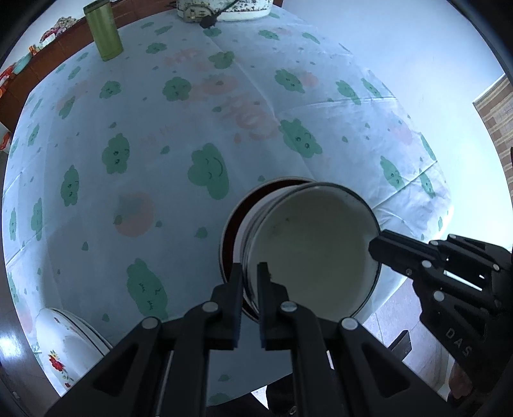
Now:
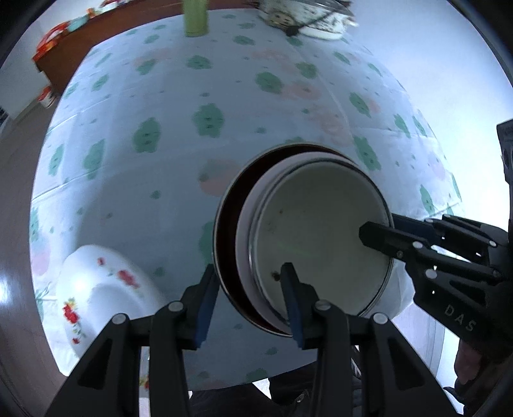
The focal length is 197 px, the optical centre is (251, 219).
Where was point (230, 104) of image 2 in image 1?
[136, 129]
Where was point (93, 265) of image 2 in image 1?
[54, 322]
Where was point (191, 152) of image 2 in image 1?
[105, 194]
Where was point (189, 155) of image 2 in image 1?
[103, 198]
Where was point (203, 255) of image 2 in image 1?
[132, 297]
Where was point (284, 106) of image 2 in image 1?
[192, 112]
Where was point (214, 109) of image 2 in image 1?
[121, 140]
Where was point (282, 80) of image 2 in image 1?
[192, 81]
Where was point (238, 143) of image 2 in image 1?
[144, 172]
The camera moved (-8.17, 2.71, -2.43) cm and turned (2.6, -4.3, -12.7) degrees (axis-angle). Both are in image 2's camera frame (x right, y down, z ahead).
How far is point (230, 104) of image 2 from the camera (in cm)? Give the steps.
Same point in image 1: (136, 129)
Lens distortion: too large to triangulate
Estimated depth ~ 25.9 cm
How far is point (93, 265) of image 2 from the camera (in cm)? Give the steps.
Same point in image 1: (54, 322)
Lens distortion: too large to triangulate
Estimated depth ~ 15.3 cm
